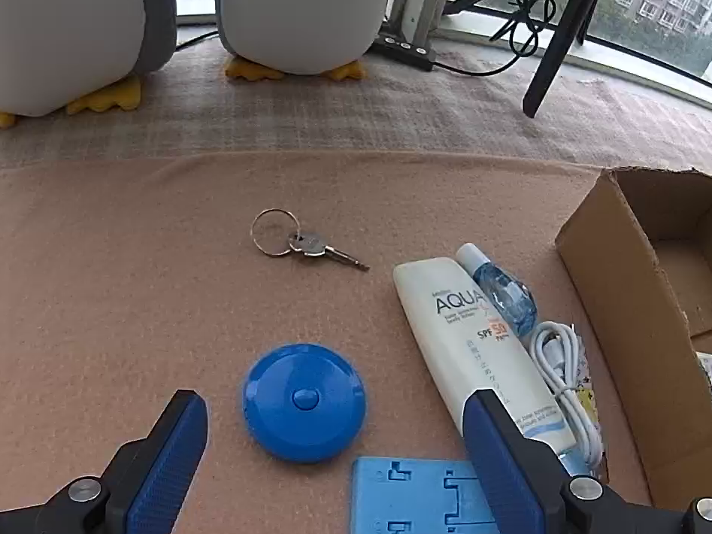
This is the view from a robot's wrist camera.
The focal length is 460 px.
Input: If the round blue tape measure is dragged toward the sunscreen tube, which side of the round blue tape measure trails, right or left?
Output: Left
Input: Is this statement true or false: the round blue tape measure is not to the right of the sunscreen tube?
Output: True
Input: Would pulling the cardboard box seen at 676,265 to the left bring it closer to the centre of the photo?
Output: Yes
